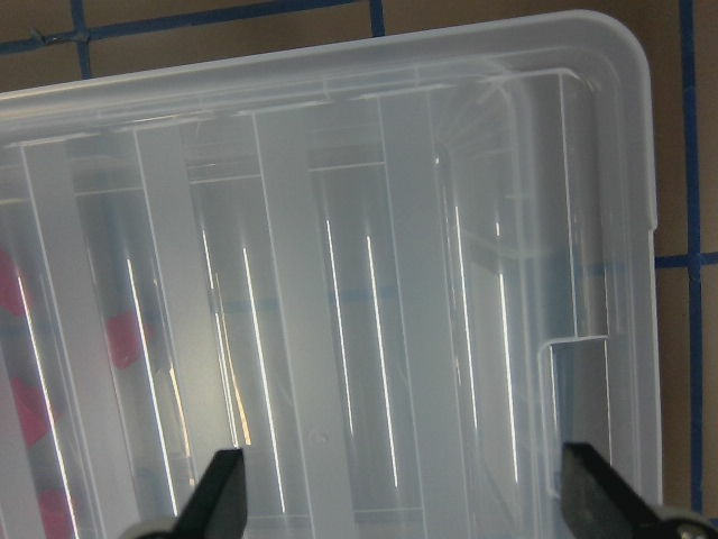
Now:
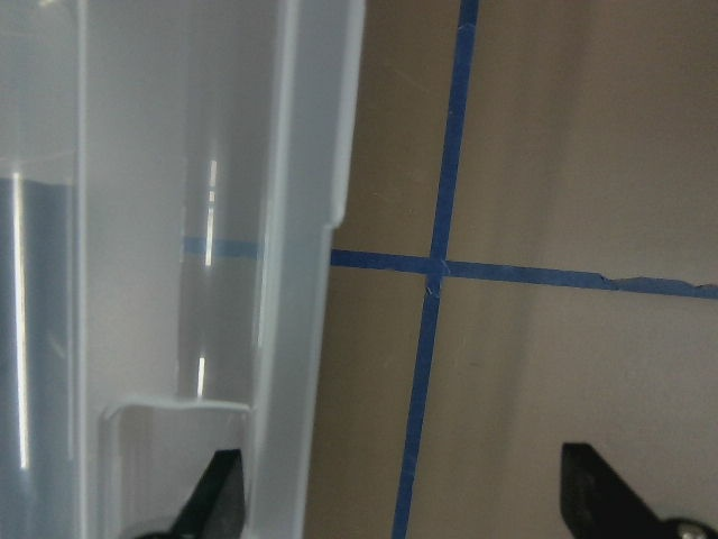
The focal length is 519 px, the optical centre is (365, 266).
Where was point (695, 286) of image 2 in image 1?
out of view
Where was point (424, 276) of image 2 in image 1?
[686, 268]
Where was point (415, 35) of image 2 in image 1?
[655, 103]
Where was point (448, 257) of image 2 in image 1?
[702, 251]
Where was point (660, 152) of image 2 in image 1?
out of view
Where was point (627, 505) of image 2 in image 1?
on the gripper
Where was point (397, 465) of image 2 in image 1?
[687, 415]
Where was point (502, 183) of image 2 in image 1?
out of view
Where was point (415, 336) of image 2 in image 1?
[686, 313]
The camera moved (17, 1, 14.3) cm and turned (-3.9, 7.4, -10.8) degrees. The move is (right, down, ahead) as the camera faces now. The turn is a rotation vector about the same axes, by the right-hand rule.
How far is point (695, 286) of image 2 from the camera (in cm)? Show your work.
Same point in image 1: out of view, so can't triangulate
Estimated depth ≈ 32.4 cm
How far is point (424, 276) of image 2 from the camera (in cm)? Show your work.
Same point in image 1: (686, 268)
Lens distortion: small
Without the rotation = (686, 268) rotated by (3.9, -7.4, 10.8) degrees = (597, 284)
Disparity in x = 597 - 424 = 173 px
Pixels from centre = 597 - 365 = 232 px
Depth = (focal length × move right - pixels from centre × move ahead) / disparity = (519 × 17 - 232 × 14.3) / 173 = (8823 - 3317.6) / 173 = 5505.4 / 173 = 31.8 cm
